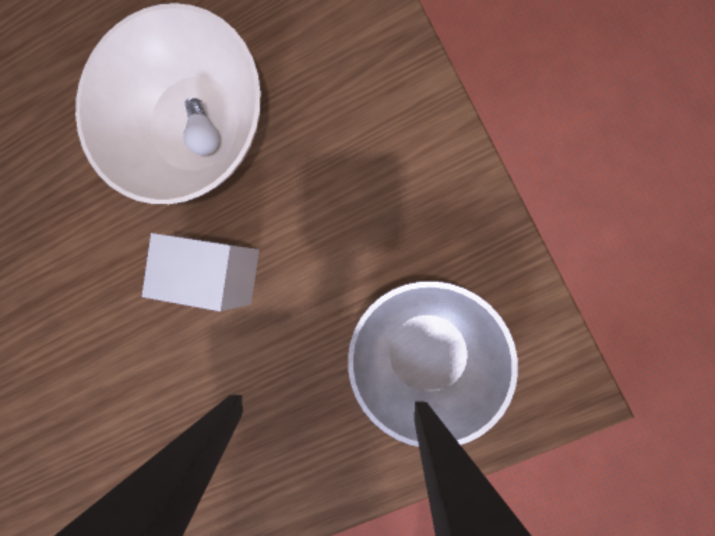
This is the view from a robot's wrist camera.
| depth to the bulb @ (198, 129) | 24 cm. |
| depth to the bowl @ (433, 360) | 24 cm. |
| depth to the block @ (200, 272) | 22 cm. |
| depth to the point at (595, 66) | 79 cm. |
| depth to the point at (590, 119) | 79 cm. |
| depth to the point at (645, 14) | 78 cm. |
